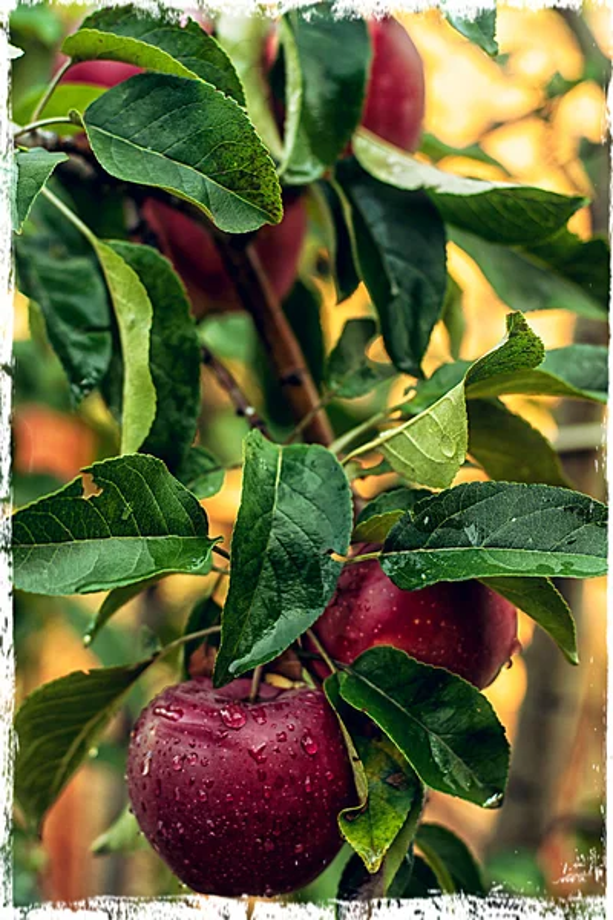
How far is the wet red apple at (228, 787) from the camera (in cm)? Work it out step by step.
Edges: (126, 787), (355, 787)
Actual size ≈ 6.8 cm
Size in the image = 355 − 126 = 229 px
Focal length ≈ 2650 px
Depth = focal length × actual size / size in the image = 2650 × 6.8 / 229 = 78.7 cm
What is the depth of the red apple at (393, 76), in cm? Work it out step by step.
Edges: (399, 22), (389, 143)
Actual size ≈ 4.5 cm
Size in the image = √((399 − 389)² + (143 − 22)²) = 121 px
Depth = focal length × actual size / size in the image = 2650 × 4.5 / 121 = 98.6 cm
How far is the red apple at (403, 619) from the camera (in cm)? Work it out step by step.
Edges: (323, 612), (518, 645)
Actual size ≈ 6.1 cm
Size in the image = √((518 − 323)² + (645 − 612)²) = 198 px
Depth = focal length × actual size / size in the image = 2650 × 6.1 / 198 = 81.6 cm
